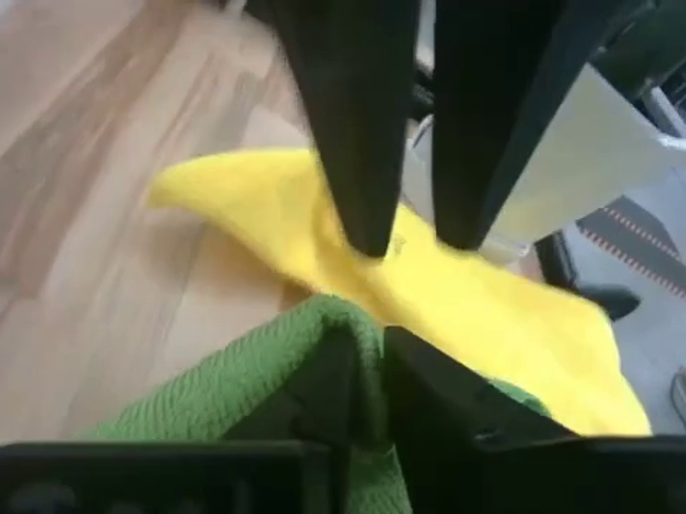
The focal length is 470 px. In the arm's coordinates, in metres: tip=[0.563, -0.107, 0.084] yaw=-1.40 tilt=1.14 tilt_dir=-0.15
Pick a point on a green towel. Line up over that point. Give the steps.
Green towel: pixel (318, 316)
Spot straight below the gripper: (208, 446)
Gap right in the image ≈ -0.016 m (measured parallel to the ground, though from here the point appears right of the landing spot)
Gap up in the image ≈ -0.001 m
Image right, in the arm's axes = (cos(yaw), sin(yaw)) = (cos(-1.40), sin(-1.40)) = (0.170, -0.985)
Image up, in the arm's axes = (-sin(yaw), cos(yaw)) = (0.985, 0.170)
Move = gap right × image right + gap up × image up = -0.016 × (0.170, -0.985) + (-0.001) × (0.985, 0.170) = (-0.004, 0.016) m
New position = tip + move = (0.563, -0.107) + (-0.004, 0.016) = (0.559, -0.091) m
Distance to move = √((-0.004)² + 0.016²) = 0.016 m
Lined up before the move (within 0.02 m)? 0.016 < 0.02, so yes
